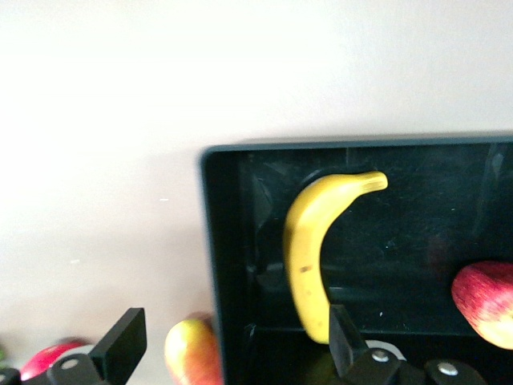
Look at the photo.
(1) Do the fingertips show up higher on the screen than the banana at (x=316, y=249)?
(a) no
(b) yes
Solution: (a) no
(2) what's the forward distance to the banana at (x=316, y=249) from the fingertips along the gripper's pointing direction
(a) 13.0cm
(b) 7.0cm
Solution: (a) 13.0cm
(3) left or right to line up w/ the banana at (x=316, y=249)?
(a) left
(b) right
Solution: (b) right
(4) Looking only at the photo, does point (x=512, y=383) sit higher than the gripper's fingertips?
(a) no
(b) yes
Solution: (a) no
